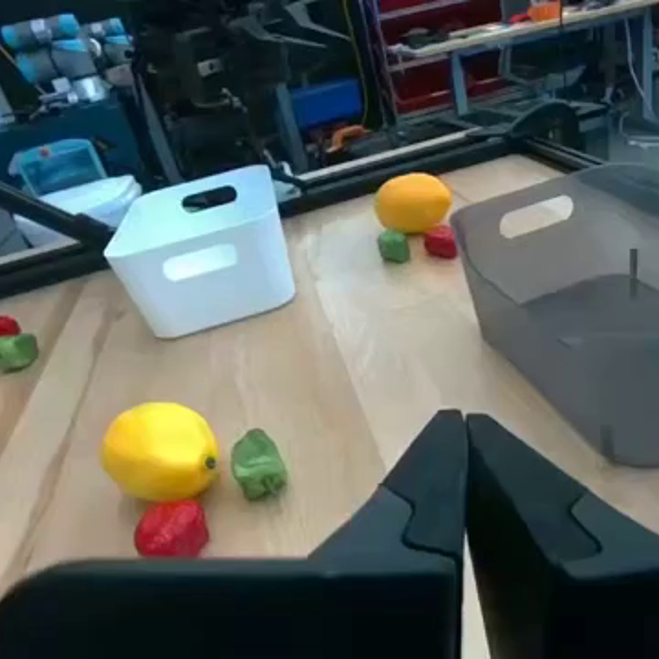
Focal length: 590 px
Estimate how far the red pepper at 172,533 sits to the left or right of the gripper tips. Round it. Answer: 12 cm left
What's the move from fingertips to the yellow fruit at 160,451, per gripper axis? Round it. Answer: 14 cm left / 11 cm down / 16 cm forward
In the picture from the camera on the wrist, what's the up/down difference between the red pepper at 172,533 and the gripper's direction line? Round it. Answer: 13 cm down
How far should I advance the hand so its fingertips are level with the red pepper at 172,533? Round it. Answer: About 13 cm
